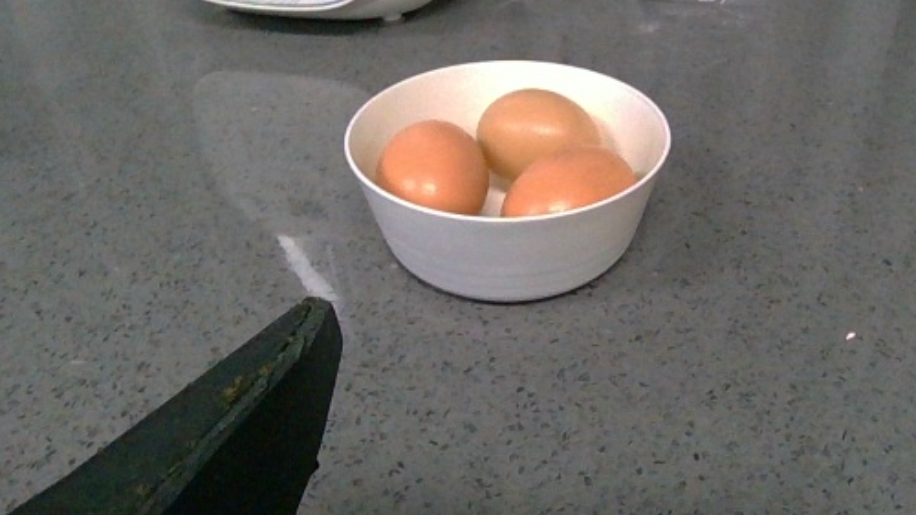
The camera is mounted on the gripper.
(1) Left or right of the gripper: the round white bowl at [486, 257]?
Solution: left
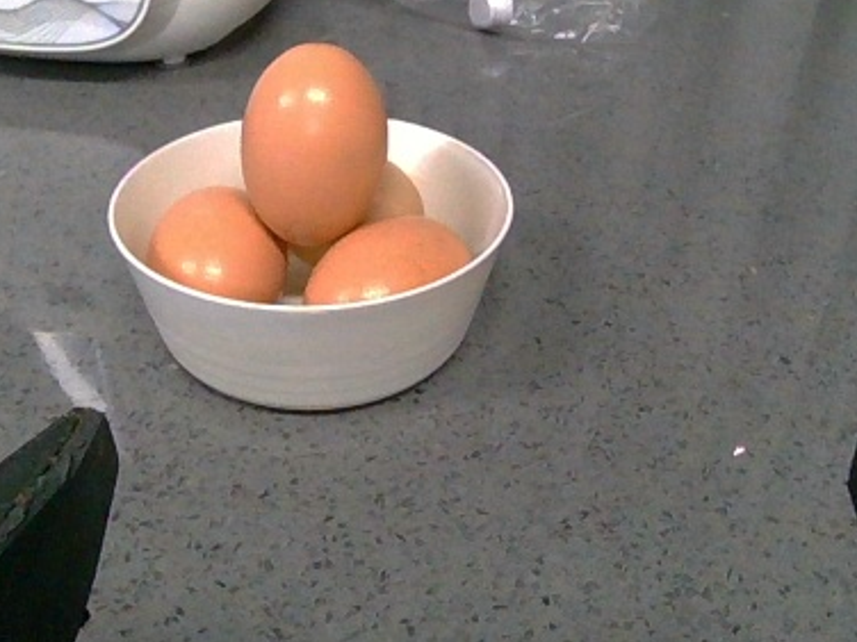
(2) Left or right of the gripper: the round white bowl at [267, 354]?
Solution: left
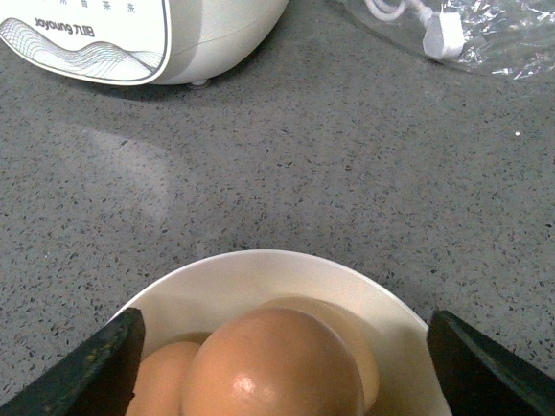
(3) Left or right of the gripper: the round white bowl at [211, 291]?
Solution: left
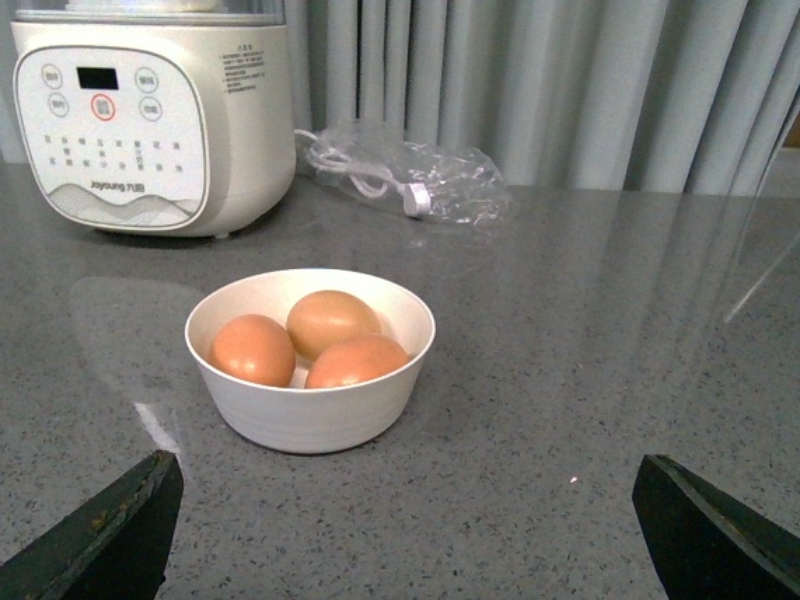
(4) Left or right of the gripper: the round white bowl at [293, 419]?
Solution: left
